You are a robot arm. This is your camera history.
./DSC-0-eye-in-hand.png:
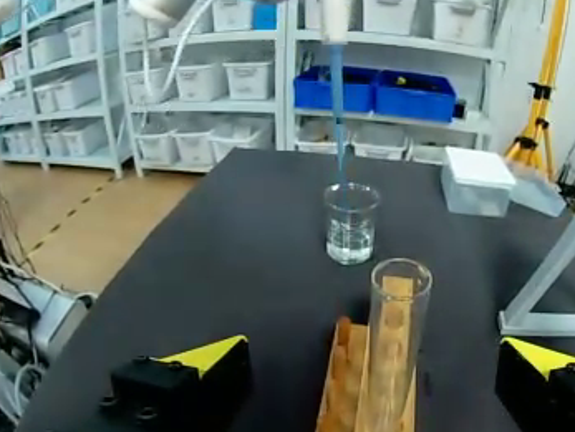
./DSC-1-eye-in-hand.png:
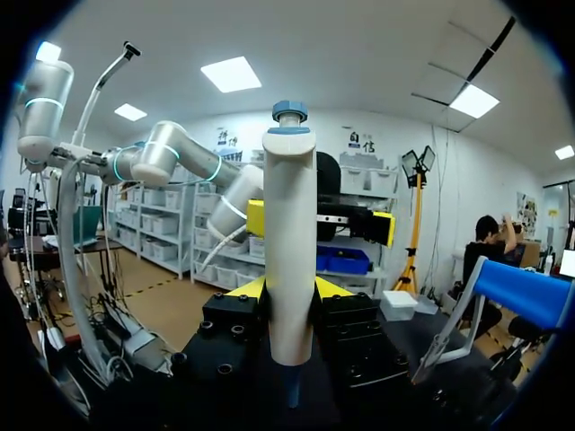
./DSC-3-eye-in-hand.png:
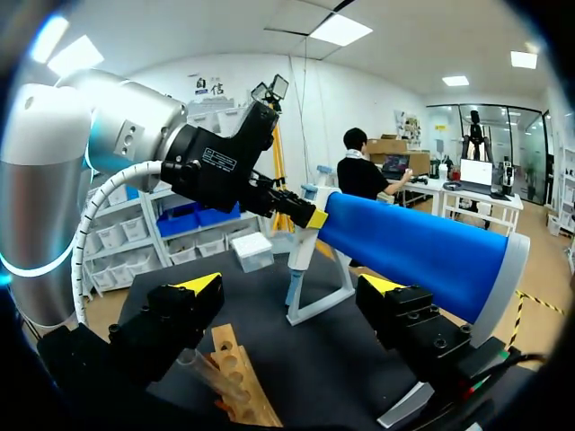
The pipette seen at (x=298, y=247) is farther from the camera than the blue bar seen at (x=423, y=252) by 12.0 centimetres.
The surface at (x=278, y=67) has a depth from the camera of 213.0 centimetres.
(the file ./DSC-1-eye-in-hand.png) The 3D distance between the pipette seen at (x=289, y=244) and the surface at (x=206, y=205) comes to 222.2 centimetres.
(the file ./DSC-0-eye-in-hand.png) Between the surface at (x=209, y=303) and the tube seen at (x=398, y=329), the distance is 30.6 centimetres.
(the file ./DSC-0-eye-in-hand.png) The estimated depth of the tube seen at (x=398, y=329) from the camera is 11.4 centimetres.
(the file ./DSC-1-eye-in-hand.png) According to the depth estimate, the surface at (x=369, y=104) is 213.6 centimetres from the camera.
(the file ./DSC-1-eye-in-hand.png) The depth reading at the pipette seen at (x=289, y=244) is 8.2 centimetres.
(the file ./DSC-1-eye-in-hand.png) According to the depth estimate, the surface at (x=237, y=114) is 273.2 centimetres from the camera.
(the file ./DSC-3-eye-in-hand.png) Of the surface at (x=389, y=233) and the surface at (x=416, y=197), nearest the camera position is the surface at (x=389, y=233).
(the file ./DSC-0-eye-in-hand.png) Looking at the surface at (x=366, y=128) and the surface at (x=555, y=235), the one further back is the surface at (x=366, y=128).
